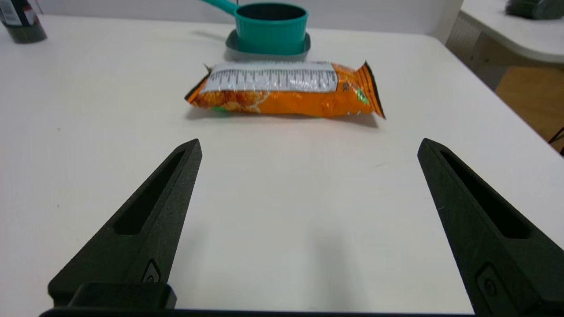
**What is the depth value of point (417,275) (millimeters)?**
About 198 mm from the camera.

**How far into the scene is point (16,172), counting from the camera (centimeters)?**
It's about 25.5 cm away.

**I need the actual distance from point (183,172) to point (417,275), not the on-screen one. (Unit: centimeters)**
That's roughly 17.9 cm.

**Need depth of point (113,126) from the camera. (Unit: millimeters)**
Roughly 311 mm from the viewpoint.

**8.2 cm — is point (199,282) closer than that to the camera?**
no

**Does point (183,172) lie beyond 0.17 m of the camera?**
no

